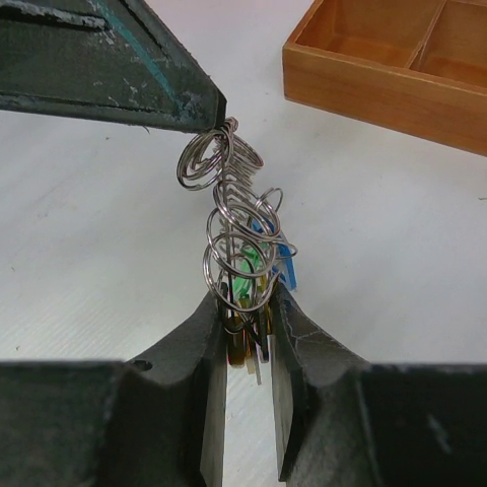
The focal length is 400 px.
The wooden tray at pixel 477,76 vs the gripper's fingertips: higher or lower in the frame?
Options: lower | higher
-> higher
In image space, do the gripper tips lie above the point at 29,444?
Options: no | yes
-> yes
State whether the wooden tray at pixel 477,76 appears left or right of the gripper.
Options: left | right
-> right
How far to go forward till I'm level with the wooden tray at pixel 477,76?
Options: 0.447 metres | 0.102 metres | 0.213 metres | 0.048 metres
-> 0.213 metres
